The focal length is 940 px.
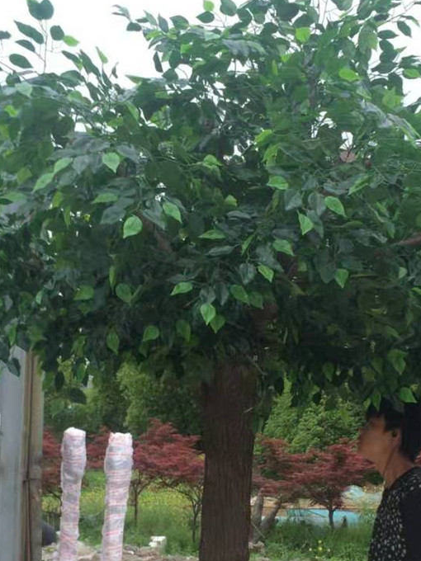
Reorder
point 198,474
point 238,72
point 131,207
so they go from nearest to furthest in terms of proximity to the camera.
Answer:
point 131,207 < point 238,72 < point 198,474

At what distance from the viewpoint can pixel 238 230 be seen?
2674 mm

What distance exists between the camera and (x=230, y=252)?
2.62m

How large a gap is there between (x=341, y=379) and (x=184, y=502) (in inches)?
561

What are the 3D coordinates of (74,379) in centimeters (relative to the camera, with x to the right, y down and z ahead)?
(-47, 34, 326)

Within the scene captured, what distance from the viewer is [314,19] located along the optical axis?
3.03 m

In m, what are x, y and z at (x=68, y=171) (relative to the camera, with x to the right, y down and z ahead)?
(-0.36, -0.28, 2.47)

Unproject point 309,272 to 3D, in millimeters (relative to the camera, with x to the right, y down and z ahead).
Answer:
(287, -22, 2764)

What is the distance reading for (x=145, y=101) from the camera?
2.84 metres

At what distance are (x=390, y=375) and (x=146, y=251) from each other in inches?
37.0

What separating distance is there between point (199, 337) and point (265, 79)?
2.61ft

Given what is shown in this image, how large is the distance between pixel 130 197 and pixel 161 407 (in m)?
20.2

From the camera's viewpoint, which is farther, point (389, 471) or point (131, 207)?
point (389, 471)

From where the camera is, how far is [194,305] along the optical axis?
8.83 ft

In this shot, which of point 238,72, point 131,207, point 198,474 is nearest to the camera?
point 131,207

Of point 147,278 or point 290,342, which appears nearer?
point 147,278

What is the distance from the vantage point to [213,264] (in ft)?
8.70

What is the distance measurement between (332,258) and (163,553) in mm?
10634

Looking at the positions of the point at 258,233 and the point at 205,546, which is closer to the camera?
the point at 258,233

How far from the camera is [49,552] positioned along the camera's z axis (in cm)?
1182

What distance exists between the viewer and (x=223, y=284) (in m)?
2.59

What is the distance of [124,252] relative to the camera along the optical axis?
2702mm

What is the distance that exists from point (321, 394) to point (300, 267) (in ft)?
3.40
